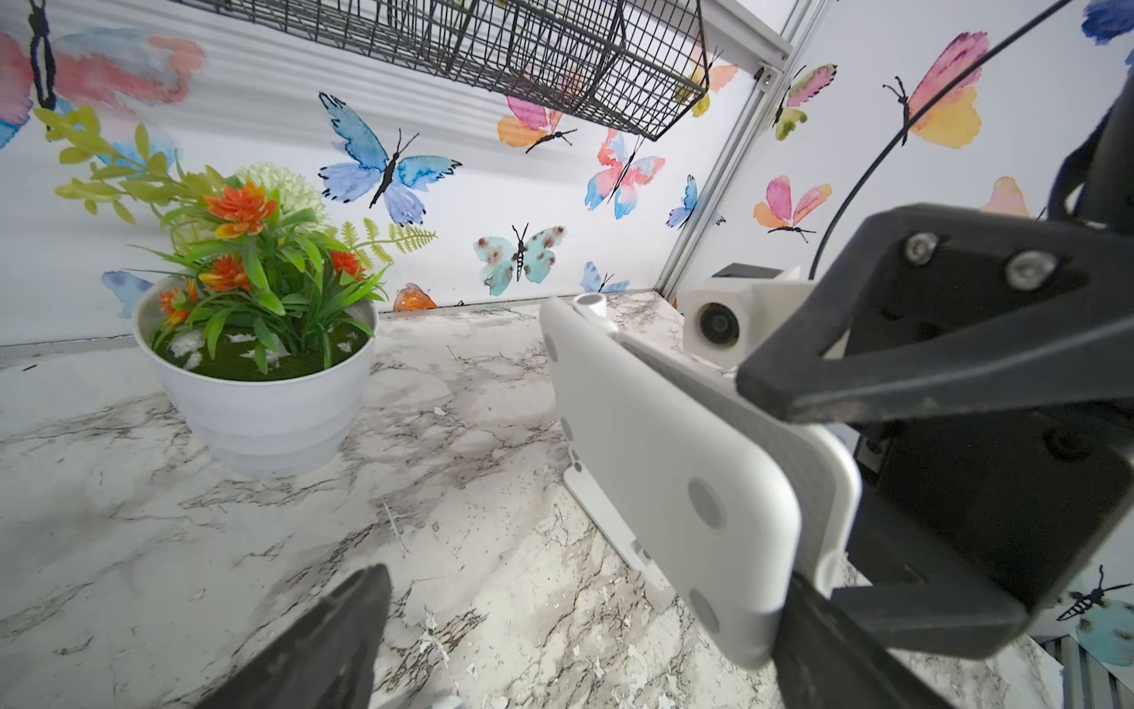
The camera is thirty-two centimetres above the table.
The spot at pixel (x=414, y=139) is eighteen centimetres above the table.
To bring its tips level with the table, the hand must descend twenty-three centimetres.
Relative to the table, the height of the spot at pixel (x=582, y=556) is zero centimetres.
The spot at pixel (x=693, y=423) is twenty-eight centimetres above the table.
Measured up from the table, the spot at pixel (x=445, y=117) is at twenty-one centimetres.
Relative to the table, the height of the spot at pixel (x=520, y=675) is zero centimetres.
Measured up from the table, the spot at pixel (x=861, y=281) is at thirty centimetres.
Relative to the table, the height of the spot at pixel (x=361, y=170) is fifteen centimetres.
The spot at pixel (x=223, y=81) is twenty centimetres above the table.
